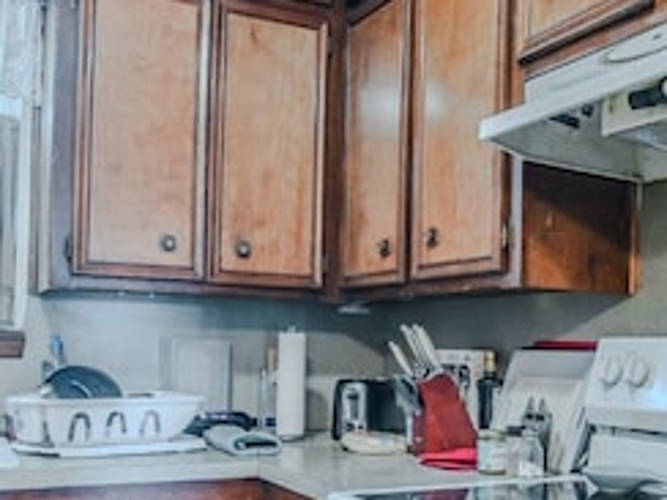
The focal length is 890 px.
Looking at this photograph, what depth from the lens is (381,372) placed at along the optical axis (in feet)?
9.51

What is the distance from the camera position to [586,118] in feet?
5.36

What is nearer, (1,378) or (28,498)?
(28,498)

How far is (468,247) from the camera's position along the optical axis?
6.40ft

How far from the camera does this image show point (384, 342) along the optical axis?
9.58 feet

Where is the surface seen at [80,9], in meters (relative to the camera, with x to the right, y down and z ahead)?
(-0.61, -0.59, 2.45)

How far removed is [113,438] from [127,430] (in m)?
0.03

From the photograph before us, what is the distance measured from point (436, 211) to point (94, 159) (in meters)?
0.90

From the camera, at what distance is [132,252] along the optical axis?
2.42m

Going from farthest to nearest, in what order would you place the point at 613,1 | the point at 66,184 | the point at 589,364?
the point at 66,184, the point at 589,364, the point at 613,1

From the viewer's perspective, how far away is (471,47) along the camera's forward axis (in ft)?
6.63

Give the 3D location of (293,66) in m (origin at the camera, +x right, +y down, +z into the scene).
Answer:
(-0.10, -0.51, 2.63)

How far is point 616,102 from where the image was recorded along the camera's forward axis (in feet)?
4.97

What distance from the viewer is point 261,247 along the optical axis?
254 cm

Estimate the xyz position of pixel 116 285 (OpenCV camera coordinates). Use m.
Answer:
(-0.54, 0.10, 2.41)

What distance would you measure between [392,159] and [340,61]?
47 cm

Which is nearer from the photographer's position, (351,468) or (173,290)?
(351,468)

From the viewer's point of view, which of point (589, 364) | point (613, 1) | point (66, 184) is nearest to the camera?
point (613, 1)

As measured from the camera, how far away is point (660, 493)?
4.72 ft

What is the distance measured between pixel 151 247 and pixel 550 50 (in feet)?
3.92

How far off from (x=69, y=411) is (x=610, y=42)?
4.61ft

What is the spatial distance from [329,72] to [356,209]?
0.42 metres

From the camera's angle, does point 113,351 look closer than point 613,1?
No
